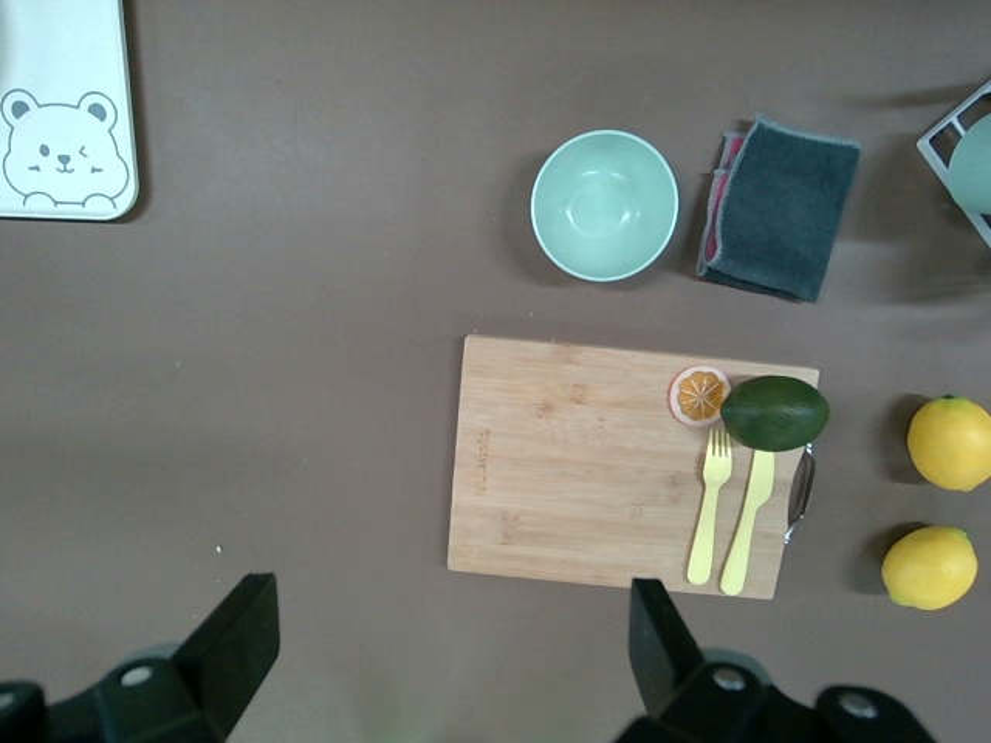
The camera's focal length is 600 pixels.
Input: Compute the position of the green avocado relative to the camera in cm. Axis convention: x right, y down, z forward.
Output: (22.7, 3.3, 49.6)
Input: Give the orange slice's coordinates in the camera frame, in cm, with axes x right, y down, z forward.
Output: (18.2, 2.0, 54.9)
